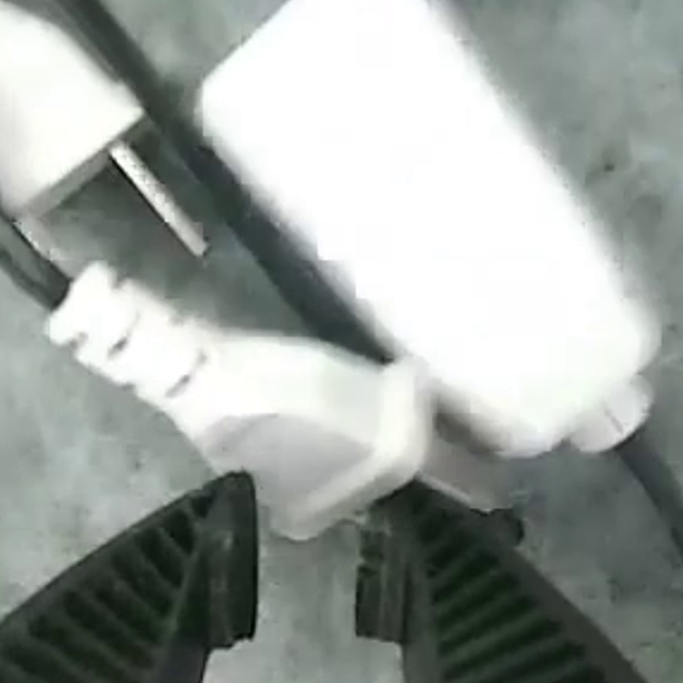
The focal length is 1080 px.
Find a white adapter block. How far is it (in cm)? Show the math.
Location: (357, 111)
Edge pixels: (281, 13), (607, 422)
Apparent size = √((607 − 281)² + (422 − 13)²) = 523 px
Physical size ≈ 6.0 cm
Depth = focal length × physical size ÷ apparent size = 1080 × 6.0 ÷ 523 = 12.4 cm
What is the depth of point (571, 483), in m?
0.141
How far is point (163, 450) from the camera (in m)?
0.140
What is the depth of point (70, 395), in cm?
13.9
